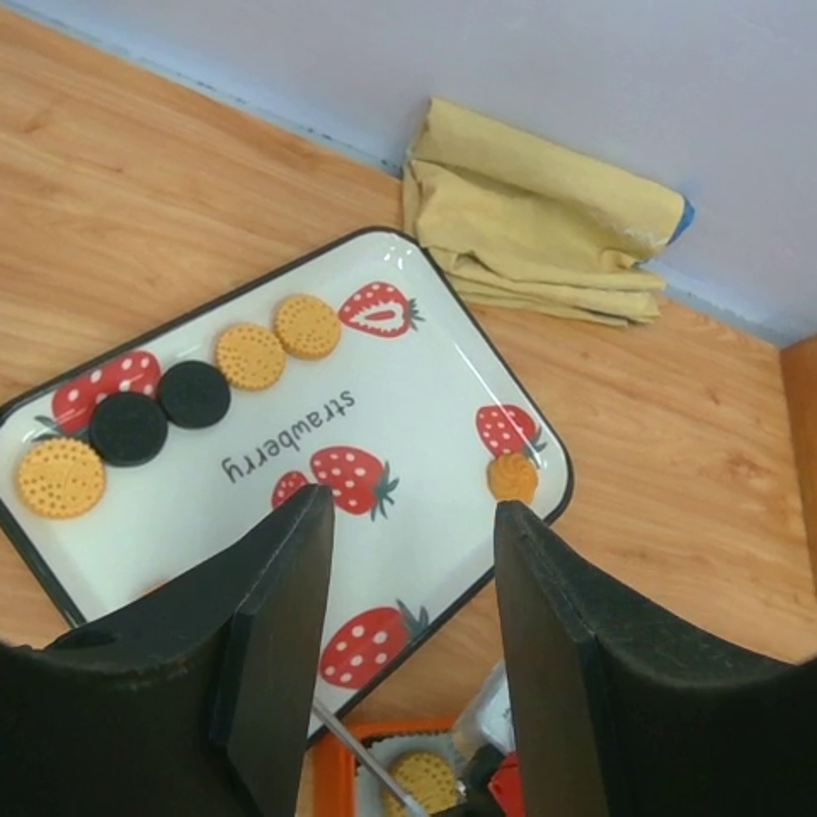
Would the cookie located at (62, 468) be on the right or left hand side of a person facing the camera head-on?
Right.

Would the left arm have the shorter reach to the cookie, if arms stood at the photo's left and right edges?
Yes.

